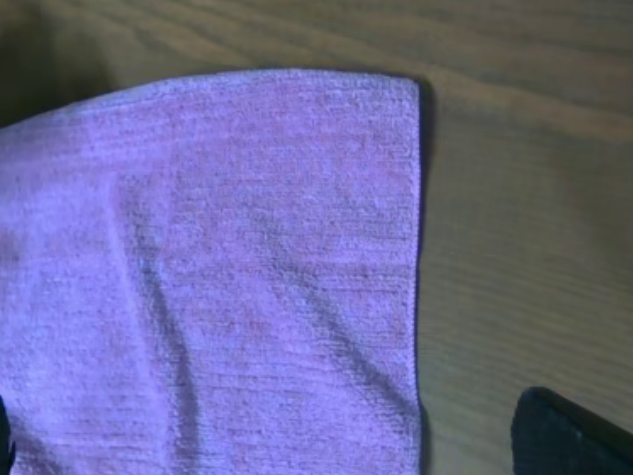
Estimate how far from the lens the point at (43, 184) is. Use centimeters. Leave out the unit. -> 36.0
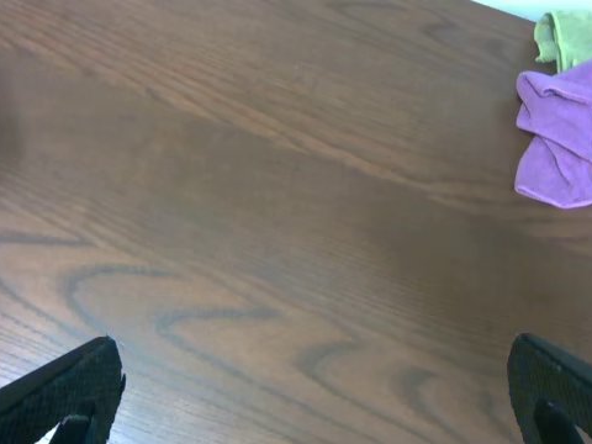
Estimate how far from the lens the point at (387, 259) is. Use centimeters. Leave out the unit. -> 41.3
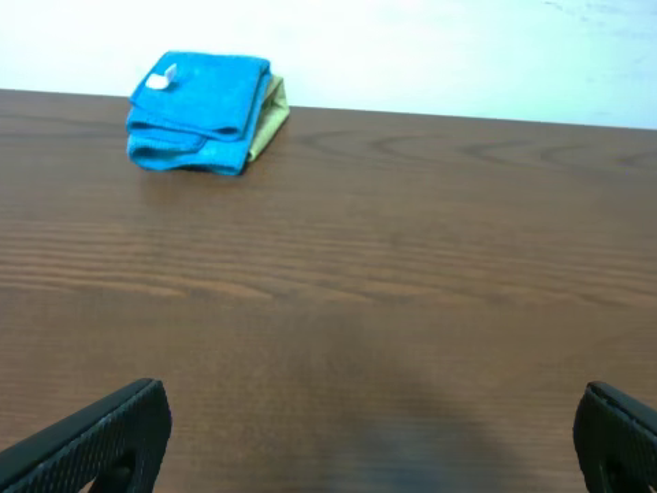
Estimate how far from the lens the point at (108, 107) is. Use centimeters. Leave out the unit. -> 58.9
